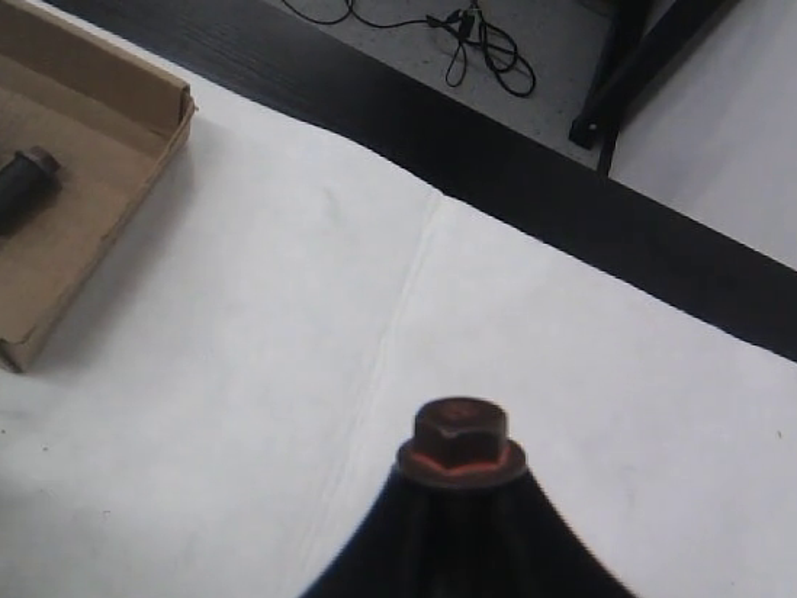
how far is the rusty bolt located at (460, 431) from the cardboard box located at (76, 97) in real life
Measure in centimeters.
Approx. 34.9 centimeters.

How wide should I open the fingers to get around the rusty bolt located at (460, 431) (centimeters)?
Approx. 1.5 centimeters.

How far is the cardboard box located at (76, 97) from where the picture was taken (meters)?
Approx. 0.367 meters.

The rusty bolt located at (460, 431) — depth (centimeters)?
Approx. 10.9 centimeters.

